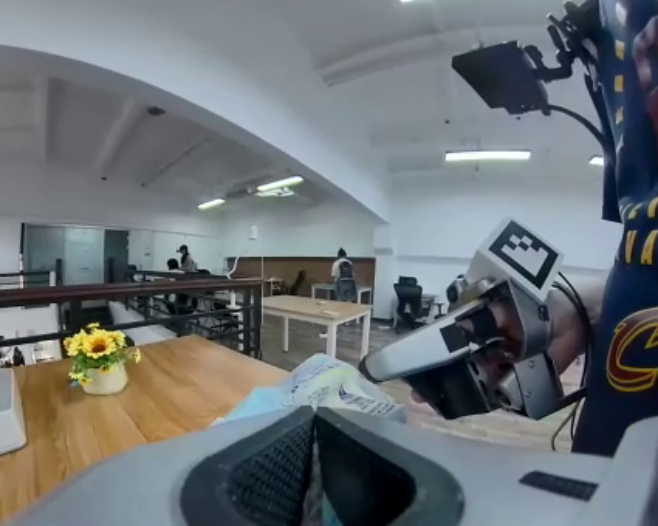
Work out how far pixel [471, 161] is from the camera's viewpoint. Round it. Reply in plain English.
The distance between the lens and pixel [471, 161] is 148 inches.
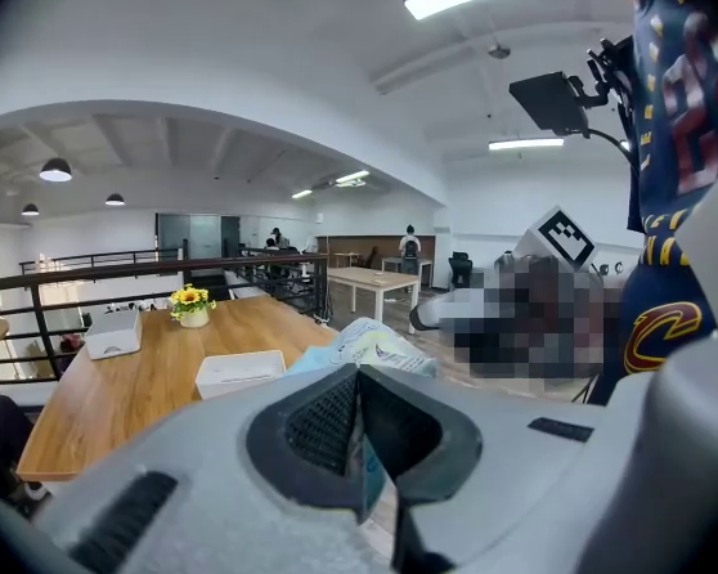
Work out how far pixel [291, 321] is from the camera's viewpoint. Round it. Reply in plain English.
The distance between the lens and pixel [291, 321] is 34 inches.
